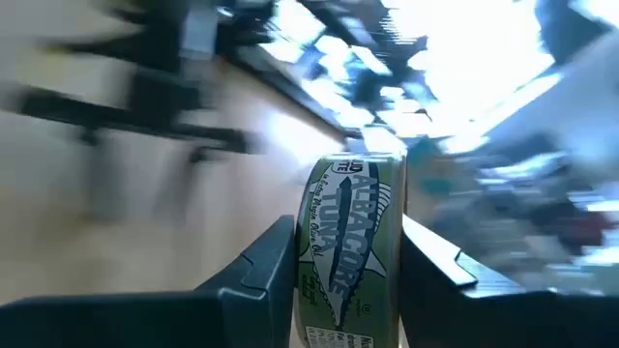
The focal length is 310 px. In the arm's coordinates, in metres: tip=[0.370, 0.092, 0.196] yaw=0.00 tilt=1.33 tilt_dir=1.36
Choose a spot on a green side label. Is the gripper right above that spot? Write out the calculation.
Green side label: pixel (338, 281)
Spot straight below the gripper: below the picture
Gap right in the picture: about -0.010 m
Gap up in the picture: about -0.027 m (measured in the arm's xy plane; from this camera angle, the point appears above the landing spot)
Picture right, in the arm's axes = (cos(yaw), sin(yaw)) = (cos(0.00), sin(0.00)) = (1.000, 0.000)
Picture up, in the arm's axes = (-sin(yaw), cos(yaw)) = (0.000, 1.000)
Move = gap right * picture right + gap up * picture up = -0.010 * (1.000, 0.000) + (-0.027) * (0.000, 1.000) = (-0.010, -0.027) m
Target = tip + move = (0.370, 0.092) + (-0.010, -0.027) = (0.360, 0.065) m
Length of the move = sqrt((-0.010)^2 + (-0.027)^2) = 0.029 m
Lined up (within 0.02 m)? 0.029 >= 0.02, so no
